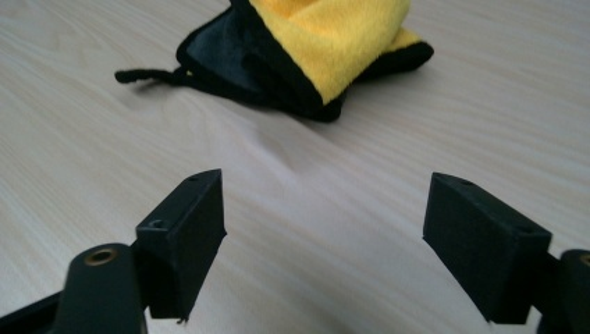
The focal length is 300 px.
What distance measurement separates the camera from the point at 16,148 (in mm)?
197

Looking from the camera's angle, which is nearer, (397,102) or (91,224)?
(91,224)

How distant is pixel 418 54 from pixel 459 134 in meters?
0.060

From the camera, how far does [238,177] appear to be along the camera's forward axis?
0.182 m

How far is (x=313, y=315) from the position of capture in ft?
0.464

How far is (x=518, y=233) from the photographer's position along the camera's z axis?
65 mm

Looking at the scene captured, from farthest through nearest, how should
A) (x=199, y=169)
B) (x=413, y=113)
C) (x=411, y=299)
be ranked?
(x=413, y=113) → (x=199, y=169) → (x=411, y=299)

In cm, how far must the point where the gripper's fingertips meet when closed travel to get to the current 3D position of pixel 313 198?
6.3

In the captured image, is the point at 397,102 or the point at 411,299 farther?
the point at 397,102

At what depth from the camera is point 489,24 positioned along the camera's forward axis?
0.262m

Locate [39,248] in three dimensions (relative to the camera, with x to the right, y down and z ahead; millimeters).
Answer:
(-136, 43, 161)

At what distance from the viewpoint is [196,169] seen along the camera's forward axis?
0.186 m

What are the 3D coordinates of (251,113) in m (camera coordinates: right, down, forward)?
(-0.030, -0.038, 0.210)

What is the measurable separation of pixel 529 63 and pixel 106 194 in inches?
12.43

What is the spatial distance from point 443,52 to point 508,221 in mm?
216

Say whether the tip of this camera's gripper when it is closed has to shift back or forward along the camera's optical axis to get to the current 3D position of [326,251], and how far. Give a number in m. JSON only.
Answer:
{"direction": "forward", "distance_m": 0.045}

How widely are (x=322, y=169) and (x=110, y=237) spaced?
0.409ft

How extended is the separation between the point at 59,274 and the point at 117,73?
0.136m

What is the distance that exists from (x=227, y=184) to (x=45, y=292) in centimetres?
10.4

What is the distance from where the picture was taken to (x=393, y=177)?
181 mm

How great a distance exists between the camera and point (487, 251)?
73 mm

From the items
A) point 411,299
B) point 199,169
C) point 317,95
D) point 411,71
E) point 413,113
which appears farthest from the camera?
point 411,71

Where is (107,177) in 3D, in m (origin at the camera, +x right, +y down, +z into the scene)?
(-0.114, 0.006, 0.184)

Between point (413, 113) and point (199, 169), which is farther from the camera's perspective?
point (413, 113)

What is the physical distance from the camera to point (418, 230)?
163 mm

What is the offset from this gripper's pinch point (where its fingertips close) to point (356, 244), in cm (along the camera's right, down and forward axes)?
(2.4, 3.2, 4.7)

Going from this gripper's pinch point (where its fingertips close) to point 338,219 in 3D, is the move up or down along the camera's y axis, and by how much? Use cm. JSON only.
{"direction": "down", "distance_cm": 2.0}
